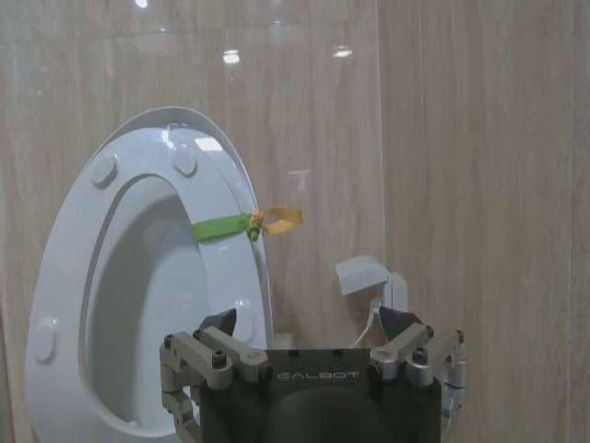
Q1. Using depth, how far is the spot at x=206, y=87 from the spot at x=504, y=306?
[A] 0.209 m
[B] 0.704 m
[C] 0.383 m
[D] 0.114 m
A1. B

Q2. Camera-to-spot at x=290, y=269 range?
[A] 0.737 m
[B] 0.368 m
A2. A

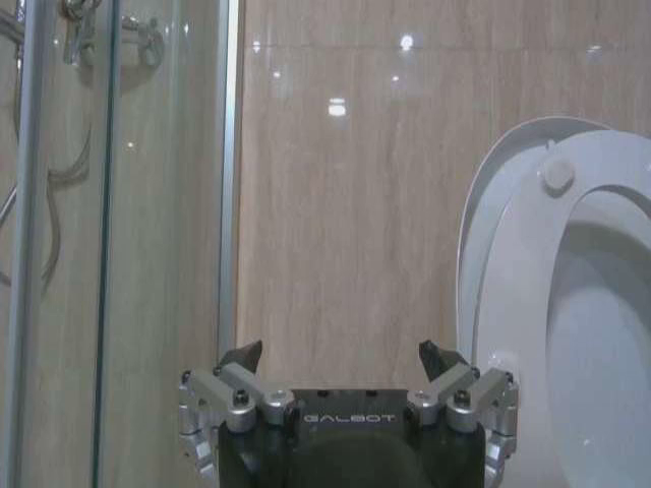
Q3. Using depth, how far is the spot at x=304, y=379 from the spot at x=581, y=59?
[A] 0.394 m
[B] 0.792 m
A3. B

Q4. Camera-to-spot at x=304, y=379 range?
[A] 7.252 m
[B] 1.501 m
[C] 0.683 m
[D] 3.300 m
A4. C

